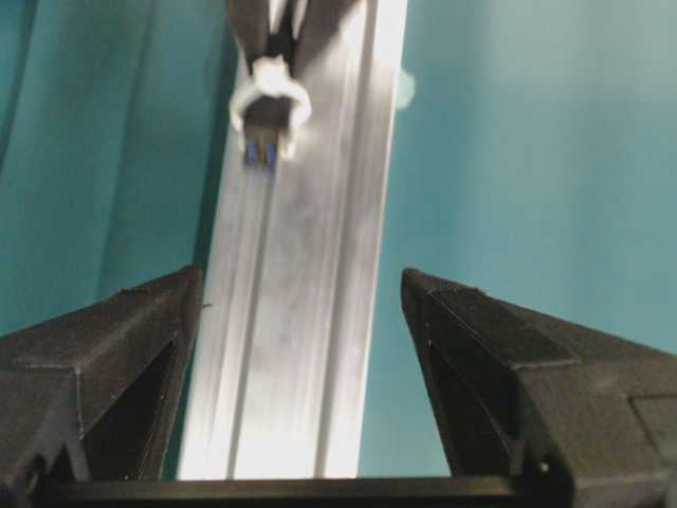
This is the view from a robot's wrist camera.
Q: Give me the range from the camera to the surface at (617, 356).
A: 89 millimetres
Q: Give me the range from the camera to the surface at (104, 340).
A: 98 millimetres
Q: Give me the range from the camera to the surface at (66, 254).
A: 252 millimetres
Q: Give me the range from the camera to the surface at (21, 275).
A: 249 millimetres
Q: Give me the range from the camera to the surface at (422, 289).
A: 134 millimetres
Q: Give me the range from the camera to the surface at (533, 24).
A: 286 millimetres
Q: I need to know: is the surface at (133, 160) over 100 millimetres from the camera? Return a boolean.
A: true
